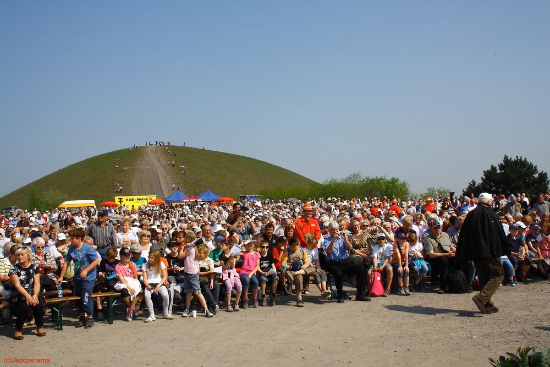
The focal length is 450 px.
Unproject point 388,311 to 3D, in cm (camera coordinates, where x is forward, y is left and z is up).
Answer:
(785, -198, -223)

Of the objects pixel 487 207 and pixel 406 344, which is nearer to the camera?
pixel 406 344

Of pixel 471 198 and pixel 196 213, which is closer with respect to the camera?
pixel 471 198

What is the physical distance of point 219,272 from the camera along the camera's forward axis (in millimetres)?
8500

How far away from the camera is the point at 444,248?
9.84m

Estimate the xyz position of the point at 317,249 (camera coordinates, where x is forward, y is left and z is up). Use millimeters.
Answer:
(9383, -888, -1375)

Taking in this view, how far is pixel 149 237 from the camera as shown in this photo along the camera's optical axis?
371 inches

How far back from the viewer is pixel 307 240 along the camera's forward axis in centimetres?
920

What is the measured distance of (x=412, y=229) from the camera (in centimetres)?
975

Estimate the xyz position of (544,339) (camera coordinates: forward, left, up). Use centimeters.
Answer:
(595, -356, -206)

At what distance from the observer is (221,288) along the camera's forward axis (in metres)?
9.18

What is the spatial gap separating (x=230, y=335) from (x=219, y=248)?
269cm

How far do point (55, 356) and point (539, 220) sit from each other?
11.3m

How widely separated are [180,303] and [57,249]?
3585 mm

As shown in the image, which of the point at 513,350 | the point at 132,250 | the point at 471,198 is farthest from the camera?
the point at 471,198

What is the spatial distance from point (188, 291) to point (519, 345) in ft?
17.4

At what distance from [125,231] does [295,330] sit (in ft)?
18.8

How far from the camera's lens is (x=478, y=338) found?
20.1 feet

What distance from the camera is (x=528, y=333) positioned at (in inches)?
245

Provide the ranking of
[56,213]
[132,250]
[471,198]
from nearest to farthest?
[132,250]
[471,198]
[56,213]

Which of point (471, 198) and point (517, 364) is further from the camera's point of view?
point (471, 198)

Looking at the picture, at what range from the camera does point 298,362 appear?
5.55 meters

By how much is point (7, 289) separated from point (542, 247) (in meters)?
10.8
